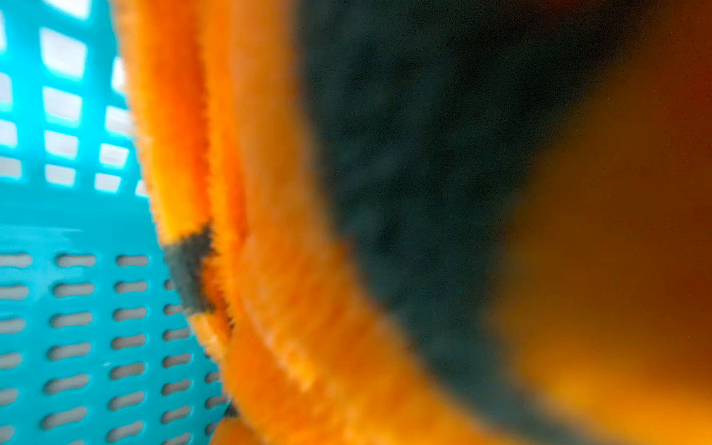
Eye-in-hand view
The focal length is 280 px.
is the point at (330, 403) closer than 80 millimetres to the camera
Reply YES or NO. YES
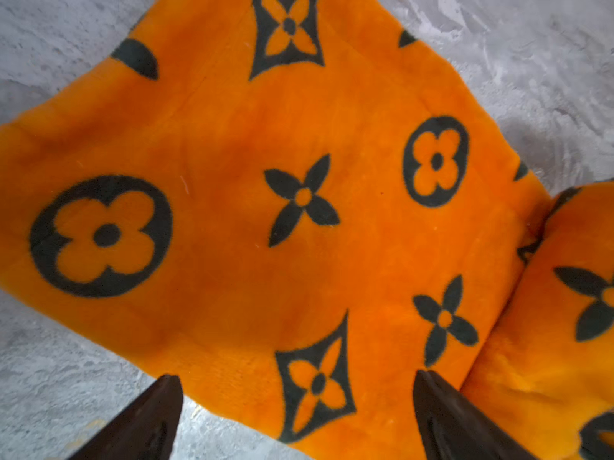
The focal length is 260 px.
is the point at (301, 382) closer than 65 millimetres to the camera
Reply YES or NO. NO
